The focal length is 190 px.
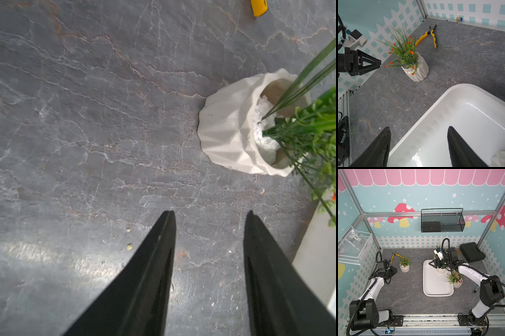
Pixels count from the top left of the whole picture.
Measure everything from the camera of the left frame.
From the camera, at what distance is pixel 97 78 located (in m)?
0.19

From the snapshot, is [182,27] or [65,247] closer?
[65,247]

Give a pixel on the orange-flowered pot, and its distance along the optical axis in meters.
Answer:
[231, 128], 0.183 meters

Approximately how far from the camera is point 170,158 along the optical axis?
0.22m

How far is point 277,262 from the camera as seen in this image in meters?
0.06

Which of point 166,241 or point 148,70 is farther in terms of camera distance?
point 148,70

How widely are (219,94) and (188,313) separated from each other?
240 mm

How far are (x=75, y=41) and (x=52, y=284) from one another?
0.20 metres

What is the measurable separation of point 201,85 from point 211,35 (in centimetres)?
7.0

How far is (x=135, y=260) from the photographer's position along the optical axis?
0.07 meters

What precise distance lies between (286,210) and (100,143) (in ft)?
1.00

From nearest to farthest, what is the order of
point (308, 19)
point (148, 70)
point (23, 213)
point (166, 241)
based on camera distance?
point (166, 241)
point (23, 213)
point (148, 70)
point (308, 19)

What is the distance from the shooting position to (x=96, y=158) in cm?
18.5

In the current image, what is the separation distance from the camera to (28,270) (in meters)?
0.16

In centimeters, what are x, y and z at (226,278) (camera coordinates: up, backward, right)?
(-13.8, -24.8, 7.9)

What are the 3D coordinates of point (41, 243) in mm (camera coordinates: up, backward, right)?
(-57, -166, -103)

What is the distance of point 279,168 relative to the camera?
0.18 m

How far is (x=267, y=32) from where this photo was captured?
0.959 feet
